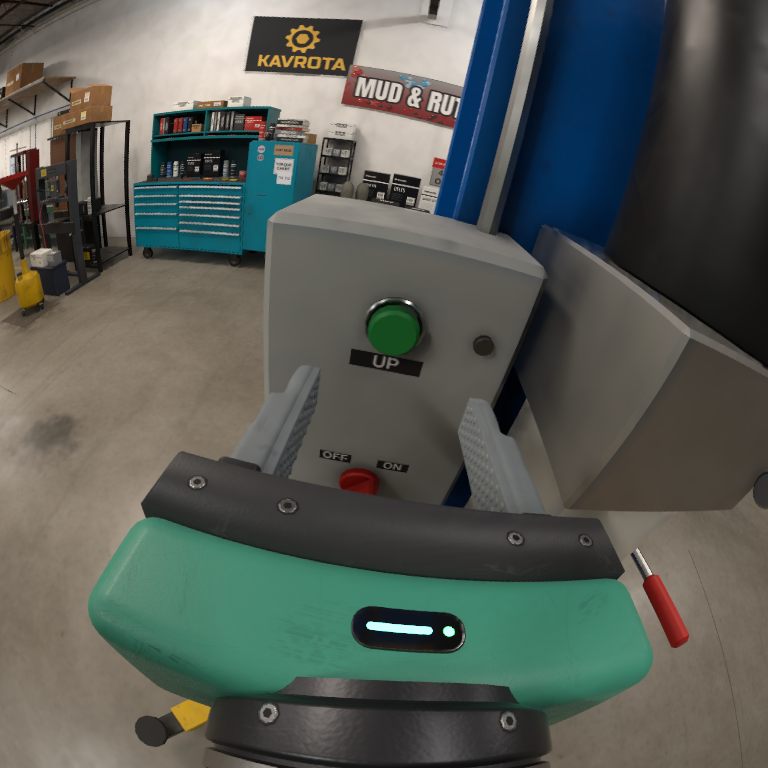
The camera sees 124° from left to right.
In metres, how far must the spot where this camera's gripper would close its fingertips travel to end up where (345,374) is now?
0.094

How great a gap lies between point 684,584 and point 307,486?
256.2cm

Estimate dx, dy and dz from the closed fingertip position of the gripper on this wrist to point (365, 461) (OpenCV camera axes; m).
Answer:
(-0.020, 0.060, 0.141)

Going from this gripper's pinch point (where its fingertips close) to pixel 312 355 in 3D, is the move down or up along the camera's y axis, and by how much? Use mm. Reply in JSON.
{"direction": "up", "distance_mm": 28}

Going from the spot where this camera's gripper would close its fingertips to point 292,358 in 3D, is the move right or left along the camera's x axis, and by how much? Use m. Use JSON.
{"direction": "left", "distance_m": 0.069}

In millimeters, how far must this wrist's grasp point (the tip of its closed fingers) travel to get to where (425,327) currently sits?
79

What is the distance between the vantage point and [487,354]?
22.8 centimetres

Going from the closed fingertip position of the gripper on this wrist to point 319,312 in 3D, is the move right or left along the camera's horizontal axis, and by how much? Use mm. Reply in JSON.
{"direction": "left", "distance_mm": 46}

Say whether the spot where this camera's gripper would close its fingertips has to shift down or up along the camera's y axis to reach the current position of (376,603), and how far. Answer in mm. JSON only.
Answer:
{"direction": "down", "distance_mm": 29}

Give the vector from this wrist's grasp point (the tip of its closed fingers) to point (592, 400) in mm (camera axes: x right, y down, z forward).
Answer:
(109, 1, 6)

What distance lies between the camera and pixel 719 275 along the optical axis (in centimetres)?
11.6

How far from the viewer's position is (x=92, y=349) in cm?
210.7

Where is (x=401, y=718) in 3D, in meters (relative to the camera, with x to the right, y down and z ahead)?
(0.002, 0.040, 0.029)

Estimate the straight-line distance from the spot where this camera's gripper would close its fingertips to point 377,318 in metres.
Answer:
0.065

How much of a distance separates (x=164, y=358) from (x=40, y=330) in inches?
62.58

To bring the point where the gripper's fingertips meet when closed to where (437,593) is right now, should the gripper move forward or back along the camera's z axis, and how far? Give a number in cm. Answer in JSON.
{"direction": "back", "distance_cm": 10.9}

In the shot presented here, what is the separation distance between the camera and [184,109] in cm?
280.6

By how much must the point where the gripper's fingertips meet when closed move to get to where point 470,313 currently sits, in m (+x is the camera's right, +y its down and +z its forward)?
(0.051, -0.053, 0.053)

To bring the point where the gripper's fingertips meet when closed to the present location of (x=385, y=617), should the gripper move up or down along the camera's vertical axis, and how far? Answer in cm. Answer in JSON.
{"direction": "down", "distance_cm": 3.0}

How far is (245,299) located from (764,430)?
344.3 cm
